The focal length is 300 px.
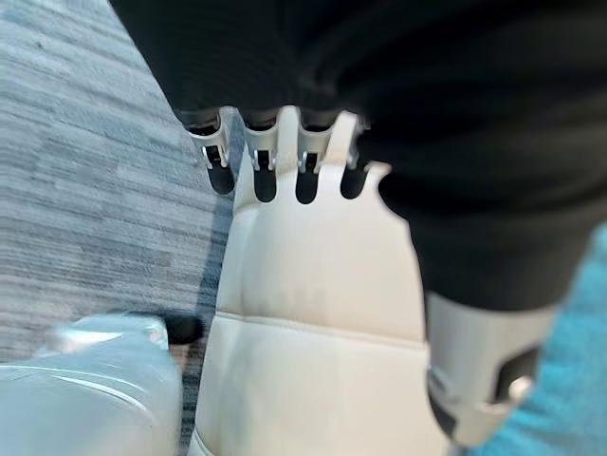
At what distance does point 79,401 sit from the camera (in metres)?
0.18

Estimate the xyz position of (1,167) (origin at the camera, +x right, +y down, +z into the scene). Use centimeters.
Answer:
(-56.0, -14.1, 53.5)

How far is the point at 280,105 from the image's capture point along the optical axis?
0.285 feet

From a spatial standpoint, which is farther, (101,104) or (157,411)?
(101,104)

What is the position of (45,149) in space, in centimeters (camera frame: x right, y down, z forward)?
(-50.5, -18.4, 56.9)

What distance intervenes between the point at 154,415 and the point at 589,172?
0.882 feet

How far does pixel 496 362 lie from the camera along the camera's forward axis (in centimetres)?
6.6

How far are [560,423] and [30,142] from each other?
895 millimetres

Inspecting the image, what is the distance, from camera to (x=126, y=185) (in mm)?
615

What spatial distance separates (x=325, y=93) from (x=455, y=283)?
5.2cm

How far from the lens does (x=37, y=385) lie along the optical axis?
177 mm

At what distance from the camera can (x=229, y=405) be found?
393 millimetres

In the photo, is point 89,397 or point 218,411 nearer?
point 89,397

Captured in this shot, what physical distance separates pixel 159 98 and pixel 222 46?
0.73 metres

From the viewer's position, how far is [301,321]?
0.32 meters

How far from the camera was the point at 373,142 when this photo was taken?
6.6 centimetres

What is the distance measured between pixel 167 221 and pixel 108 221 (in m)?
0.10

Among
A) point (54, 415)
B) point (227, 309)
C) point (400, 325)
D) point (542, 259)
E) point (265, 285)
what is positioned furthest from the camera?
point (227, 309)

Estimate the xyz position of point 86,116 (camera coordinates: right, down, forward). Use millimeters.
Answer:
(-452, -262, 604)

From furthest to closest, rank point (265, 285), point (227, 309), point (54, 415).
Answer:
point (227, 309) > point (265, 285) > point (54, 415)

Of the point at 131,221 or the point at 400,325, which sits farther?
the point at 131,221

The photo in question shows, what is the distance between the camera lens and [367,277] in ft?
1.03

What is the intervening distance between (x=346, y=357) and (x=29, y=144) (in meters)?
0.69
